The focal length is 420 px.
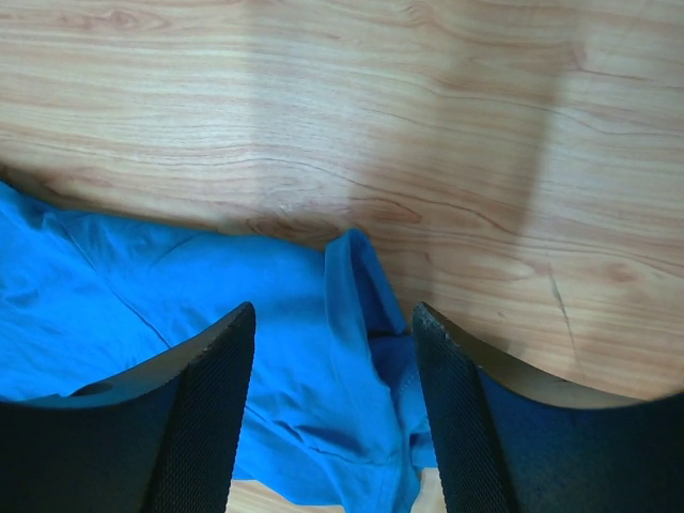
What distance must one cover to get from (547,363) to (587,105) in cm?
11.4

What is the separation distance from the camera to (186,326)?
0.21 meters

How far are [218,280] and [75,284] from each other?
10.7 centimetres

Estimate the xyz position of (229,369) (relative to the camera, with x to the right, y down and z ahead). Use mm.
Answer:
(-29, 31, 112)

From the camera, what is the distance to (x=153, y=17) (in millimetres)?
165

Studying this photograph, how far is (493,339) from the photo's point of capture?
191mm

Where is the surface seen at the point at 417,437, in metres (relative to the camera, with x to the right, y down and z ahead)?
(0.042, 0.095, 0.214)

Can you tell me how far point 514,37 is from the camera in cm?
13.3

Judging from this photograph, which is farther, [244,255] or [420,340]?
[244,255]

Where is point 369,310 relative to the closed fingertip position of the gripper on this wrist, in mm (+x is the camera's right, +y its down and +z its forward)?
(16, 5, 41)

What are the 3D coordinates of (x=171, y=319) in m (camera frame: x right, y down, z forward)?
(-0.084, 0.032, 0.208)

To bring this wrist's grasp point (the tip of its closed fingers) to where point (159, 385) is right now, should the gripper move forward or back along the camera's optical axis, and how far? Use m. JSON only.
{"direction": "back", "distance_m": 0.073}

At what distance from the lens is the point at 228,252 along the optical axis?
7.43 inches

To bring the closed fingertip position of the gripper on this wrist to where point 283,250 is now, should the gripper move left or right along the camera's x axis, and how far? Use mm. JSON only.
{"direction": "left", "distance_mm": 22}

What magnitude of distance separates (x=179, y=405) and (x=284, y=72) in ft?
0.43

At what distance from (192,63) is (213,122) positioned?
0.079ft

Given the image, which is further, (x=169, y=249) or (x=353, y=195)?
(x=169, y=249)

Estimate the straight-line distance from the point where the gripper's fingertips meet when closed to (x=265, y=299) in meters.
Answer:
0.04

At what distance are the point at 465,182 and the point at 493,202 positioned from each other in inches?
0.53

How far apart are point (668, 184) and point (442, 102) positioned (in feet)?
0.27

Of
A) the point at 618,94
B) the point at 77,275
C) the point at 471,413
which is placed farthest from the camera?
the point at 77,275

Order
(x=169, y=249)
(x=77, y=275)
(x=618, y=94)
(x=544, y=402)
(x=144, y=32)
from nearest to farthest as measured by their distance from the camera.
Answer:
(x=544, y=402), (x=618, y=94), (x=144, y=32), (x=169, y=249), (x=77, y=275)

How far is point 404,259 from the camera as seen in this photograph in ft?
0.60

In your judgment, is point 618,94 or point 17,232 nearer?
point 618,94

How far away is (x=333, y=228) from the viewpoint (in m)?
0.19

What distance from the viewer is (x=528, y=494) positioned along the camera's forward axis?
66 millimetres

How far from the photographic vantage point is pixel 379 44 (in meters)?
0.15
